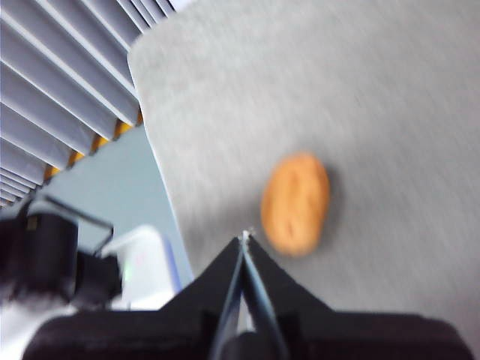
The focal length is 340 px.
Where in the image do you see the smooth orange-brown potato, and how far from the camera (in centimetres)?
x=296, y=203, 30.3 centimetres

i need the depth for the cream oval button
I'd need a view that shows the cream oval button, and this one doesn't.

